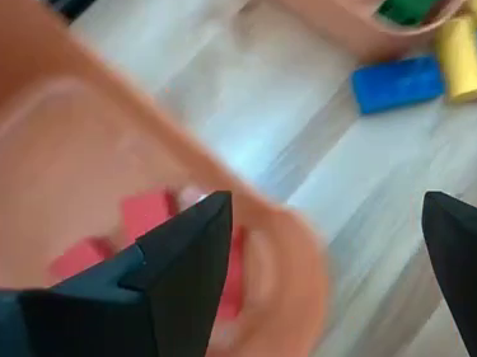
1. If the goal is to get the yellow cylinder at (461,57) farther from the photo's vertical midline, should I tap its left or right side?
Left
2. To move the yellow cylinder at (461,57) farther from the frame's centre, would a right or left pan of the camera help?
Left
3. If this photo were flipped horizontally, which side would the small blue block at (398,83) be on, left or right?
Left
